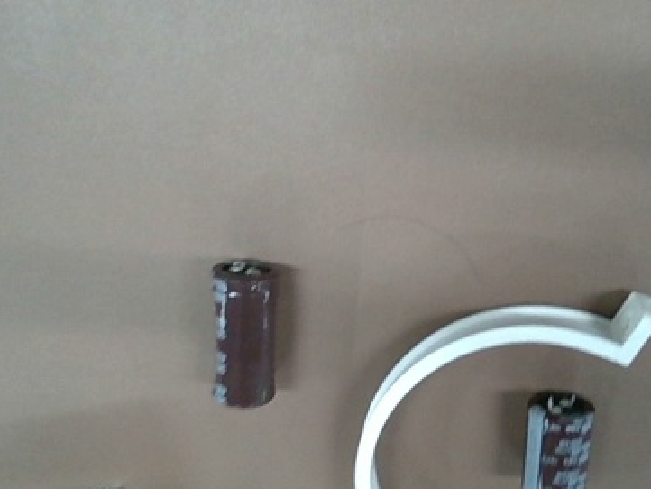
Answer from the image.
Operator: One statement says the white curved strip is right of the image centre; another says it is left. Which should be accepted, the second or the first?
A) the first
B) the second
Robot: A) the first
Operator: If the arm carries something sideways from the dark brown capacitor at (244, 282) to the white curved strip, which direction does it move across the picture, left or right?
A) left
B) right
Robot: B) right
